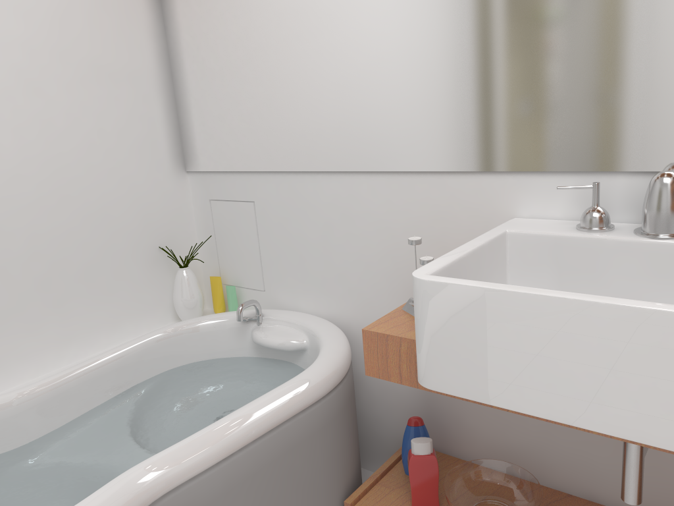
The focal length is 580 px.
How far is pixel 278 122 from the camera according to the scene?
6.17 ft

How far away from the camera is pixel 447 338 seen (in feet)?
3.44

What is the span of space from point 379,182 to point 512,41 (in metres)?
0.53

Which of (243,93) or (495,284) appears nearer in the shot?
(495,284)

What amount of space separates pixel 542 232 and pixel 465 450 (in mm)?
783

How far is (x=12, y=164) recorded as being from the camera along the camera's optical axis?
173 cm

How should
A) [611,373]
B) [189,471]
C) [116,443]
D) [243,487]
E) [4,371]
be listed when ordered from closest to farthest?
1. [611,373]
2. [189,471]
3. [243,487]
4. [116,443]
5. [4,371]

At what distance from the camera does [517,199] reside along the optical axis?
1.47 meters

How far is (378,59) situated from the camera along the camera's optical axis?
5.27 feet

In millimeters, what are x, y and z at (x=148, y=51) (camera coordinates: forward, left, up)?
(2053, 663, 710)

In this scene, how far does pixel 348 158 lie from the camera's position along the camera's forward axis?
68.8 inches

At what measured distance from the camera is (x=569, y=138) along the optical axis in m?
1.35

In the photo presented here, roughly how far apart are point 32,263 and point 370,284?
104 centimetres

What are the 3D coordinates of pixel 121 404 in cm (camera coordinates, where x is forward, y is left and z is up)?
(173, 64, -45)

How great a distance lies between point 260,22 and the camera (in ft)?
5.99

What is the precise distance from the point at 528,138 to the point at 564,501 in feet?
3.14

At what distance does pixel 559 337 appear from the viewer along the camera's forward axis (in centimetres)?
92

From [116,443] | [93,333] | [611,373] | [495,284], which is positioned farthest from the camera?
[93,333]

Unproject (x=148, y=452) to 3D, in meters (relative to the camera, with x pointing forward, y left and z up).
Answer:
(1.48, 0.48, -0.50)

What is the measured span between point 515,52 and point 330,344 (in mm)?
918

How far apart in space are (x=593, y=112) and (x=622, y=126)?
7 cm

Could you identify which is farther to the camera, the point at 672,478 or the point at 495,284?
the point at 672,478

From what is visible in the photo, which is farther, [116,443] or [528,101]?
[116,443]
